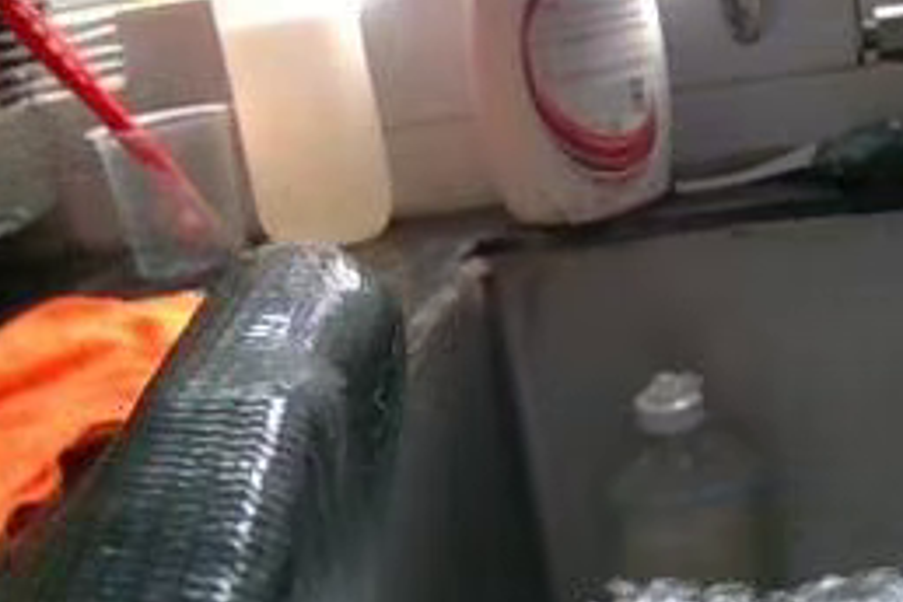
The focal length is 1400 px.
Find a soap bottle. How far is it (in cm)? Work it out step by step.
Location: (285, 5)
Endpoints: (227, 44), (358, 23)
Apparent size = sqrt((358 - 227)^2 + (44 - 23)^2) = 133 px
Physical size: about 6.3 cm
Depth = focal length * physical size / apparent size = 1400 * 6.3 / 133 = 66.3 cm
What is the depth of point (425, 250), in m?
0.650
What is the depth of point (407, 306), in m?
0.571
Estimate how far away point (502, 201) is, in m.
0.709
